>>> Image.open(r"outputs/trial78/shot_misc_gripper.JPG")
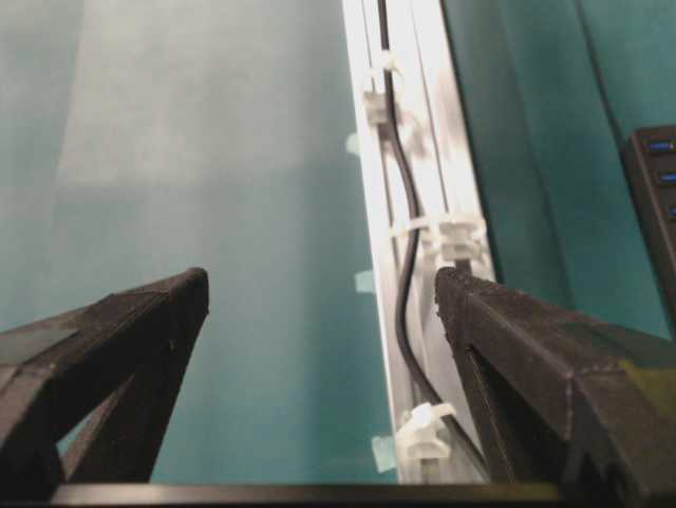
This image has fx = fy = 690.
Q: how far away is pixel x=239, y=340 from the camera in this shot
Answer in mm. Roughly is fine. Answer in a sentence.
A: The camera is separated from pixel x=239, y=340 by 361mm.
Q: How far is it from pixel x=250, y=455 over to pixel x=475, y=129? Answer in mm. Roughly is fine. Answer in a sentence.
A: Pixel x=475, y=129 lies at a distance from pixel x=250, y=455 of about 225mm.
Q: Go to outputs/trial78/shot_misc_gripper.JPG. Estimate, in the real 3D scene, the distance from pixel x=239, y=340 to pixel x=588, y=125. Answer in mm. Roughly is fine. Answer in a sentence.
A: Pixel x=588, y=125 lies at a distance from pixel x=239, y=340 of about 237mm.
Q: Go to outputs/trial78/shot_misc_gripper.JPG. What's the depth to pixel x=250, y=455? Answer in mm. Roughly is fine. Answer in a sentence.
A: The camera sees pixel x=250, y=455 at a depth of 335mm.
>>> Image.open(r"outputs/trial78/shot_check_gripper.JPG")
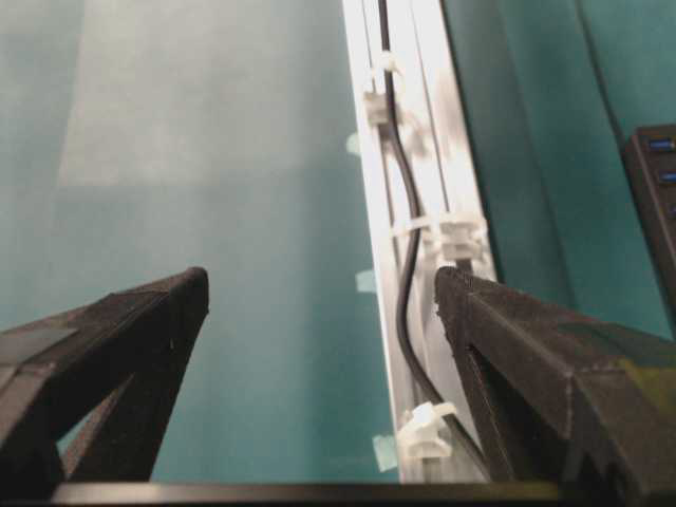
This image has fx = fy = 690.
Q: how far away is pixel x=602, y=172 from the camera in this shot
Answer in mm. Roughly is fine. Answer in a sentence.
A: Pixel x=602, y=172 lies at roughly 388mm from the camera.
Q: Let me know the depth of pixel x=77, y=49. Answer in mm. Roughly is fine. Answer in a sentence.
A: The estimated depth of pixel x=77, y=49 from the camera is 459mm.
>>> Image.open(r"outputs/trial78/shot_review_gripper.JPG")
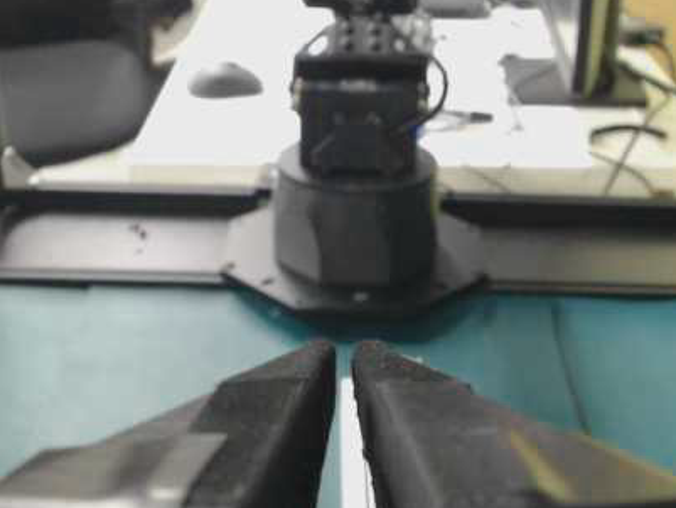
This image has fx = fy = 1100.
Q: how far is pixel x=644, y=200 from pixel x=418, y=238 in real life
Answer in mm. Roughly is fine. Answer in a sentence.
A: Between pixel x=418, y=238 and pixel x=644, y=200, the distance is 266mm.
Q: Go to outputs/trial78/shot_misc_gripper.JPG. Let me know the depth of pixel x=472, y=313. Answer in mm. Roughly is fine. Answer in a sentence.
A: From the lens, pixel x=472, y=313 is about 127mm away.
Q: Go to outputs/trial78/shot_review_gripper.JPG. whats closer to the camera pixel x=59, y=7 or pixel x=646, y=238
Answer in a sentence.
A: Looking at pixel x=59, y=7 and pixel x=646, y=238, the camera sits closer to pixel x=646, y=238.
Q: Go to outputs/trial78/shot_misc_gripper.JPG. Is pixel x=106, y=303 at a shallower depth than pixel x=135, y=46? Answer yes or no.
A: yes
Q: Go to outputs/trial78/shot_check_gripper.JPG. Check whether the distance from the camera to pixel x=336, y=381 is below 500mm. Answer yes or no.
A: yes
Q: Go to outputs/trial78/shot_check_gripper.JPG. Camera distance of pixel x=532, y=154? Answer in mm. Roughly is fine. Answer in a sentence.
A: The picture puts pixel x=532, y=154 at a depth of 397mm.
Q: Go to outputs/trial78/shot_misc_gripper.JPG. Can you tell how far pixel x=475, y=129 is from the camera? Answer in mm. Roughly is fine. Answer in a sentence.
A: Pixel x=475, y=129 lies at roughly 407mm from the camera.
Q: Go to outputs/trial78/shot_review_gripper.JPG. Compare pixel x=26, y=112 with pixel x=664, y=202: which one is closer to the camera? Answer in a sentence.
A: Of pixel x=26, y=112 and pixel x=664, y=202, the camera is closer to pixel x=664, y=202.
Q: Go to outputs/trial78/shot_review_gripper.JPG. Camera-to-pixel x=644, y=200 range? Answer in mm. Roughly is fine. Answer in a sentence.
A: The scene depth at pixel x=644, y=200 is 894mm.
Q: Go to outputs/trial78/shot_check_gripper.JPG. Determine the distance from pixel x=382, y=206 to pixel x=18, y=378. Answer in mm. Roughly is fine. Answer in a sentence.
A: Measured point to point, pixel x=382, y=206 and pixel x=18, y=378 are 303mm apart.
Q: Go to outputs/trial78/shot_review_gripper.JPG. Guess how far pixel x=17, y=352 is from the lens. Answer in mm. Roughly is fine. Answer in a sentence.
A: The camera sees pixel x=17, y=352 at a depth of 711mm.
